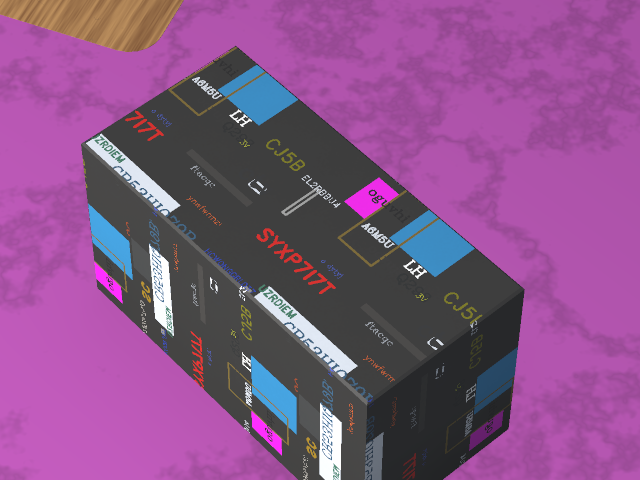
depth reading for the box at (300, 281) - 0.67m
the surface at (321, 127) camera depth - 0.71m
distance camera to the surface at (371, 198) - 0.69m
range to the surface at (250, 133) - 0.70m
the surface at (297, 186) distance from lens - 0.69m
